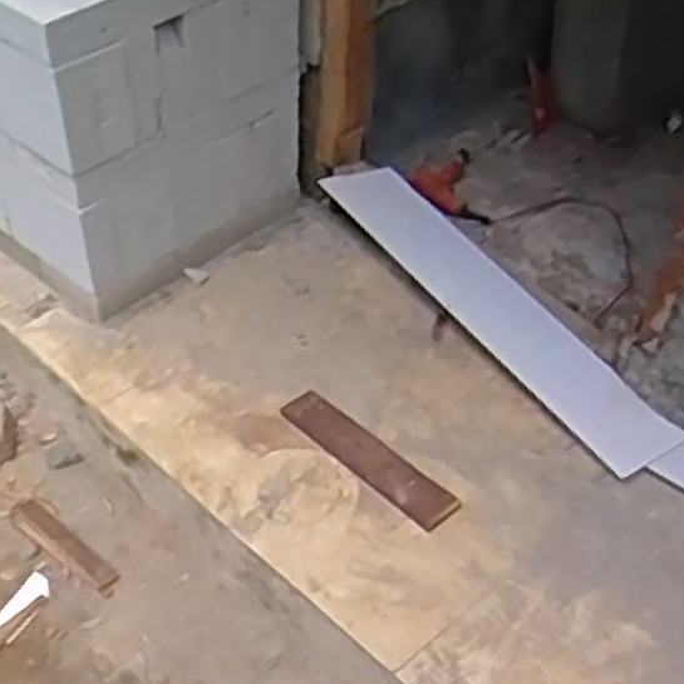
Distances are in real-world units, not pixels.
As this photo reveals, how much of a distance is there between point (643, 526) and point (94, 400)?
108.2 cm

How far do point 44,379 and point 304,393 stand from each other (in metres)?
0.558

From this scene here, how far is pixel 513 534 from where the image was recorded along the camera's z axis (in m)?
1.786

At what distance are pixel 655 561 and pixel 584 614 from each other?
19.5 centimetres

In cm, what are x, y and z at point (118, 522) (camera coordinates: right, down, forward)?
(-43.6, 35.2, 187.7)

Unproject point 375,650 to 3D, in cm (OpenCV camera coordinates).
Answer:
(5.7, 50.8, 157.3)

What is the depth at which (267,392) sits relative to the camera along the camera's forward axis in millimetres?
2037

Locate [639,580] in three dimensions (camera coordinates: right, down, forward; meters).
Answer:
(0.523, 0.422, 1.726)

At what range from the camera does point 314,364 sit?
2129 mm

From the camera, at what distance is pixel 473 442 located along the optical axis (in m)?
1.932

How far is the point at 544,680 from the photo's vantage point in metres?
1.544

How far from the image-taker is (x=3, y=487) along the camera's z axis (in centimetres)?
193.7

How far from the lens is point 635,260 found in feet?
8.436

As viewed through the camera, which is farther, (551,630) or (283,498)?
(283,498)

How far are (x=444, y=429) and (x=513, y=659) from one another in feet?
1.712

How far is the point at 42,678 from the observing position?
5.402 feet

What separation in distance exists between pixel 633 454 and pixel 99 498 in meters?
1.047

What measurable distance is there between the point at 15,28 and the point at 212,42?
1.334 feet

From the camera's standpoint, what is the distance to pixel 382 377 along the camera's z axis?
210.5 cm
